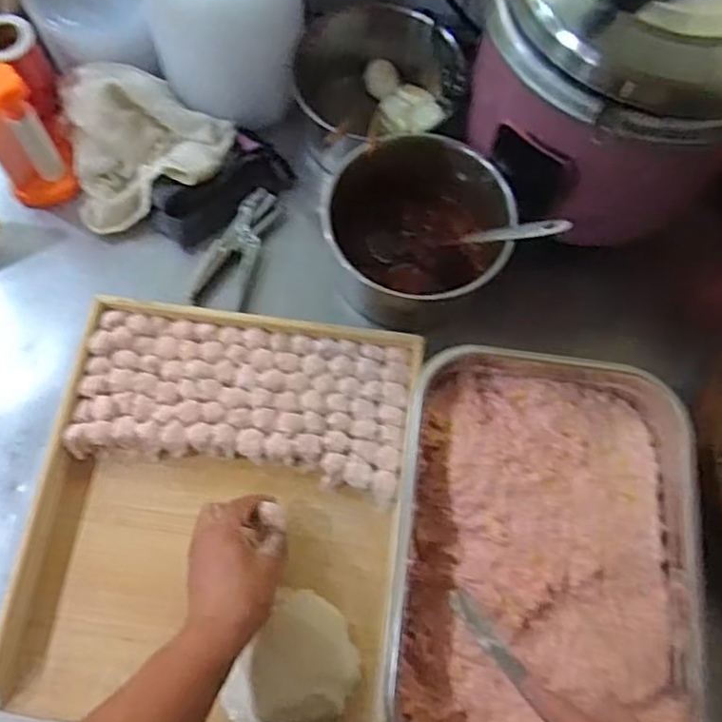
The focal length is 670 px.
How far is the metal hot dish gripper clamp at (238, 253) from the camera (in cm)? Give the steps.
Endpoints: (276, 196), (233, 309)
Real size ≈ 14.0 cm
Size in the image = √((276 − 233)² + (309 − 196)²) = 121 px
Depth = focal length × real size ÷ size in the image = 670 × 14.0 ÷ 121 = 77.5 cm
